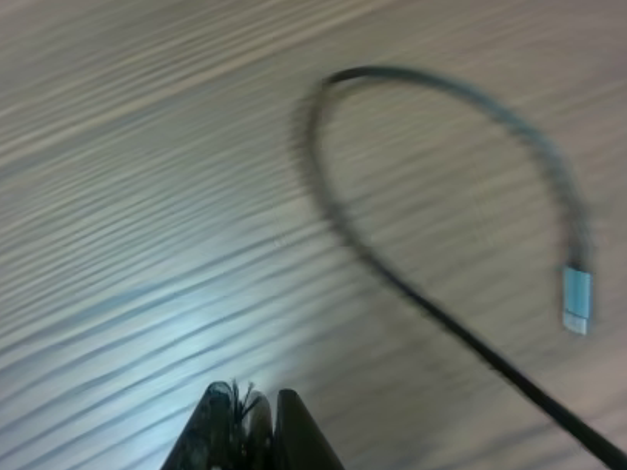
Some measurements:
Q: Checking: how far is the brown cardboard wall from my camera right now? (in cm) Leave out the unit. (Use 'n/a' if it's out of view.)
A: n/a
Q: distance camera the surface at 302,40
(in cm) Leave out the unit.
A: 26.9
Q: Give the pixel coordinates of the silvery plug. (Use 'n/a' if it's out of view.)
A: 575,298
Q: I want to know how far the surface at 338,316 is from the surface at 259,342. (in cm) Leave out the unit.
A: 3.9
